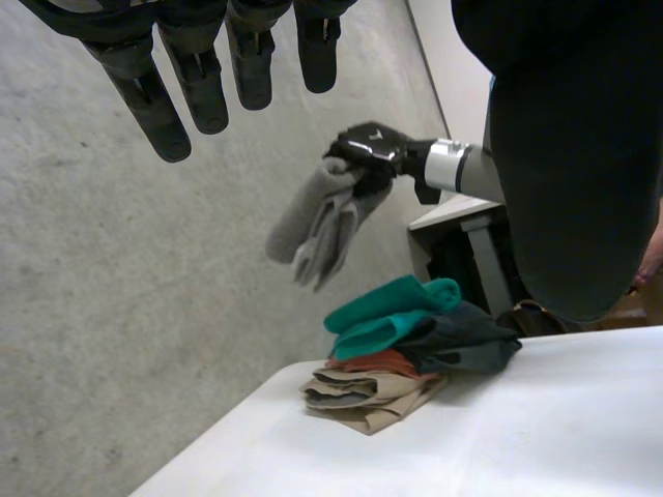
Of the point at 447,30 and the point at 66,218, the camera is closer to the point at 66,218.
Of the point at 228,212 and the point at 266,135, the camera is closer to the point at 228,212.
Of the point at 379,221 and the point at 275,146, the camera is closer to the point at 275,146.
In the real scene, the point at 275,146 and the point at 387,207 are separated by 67.5 centimetres, point to point.
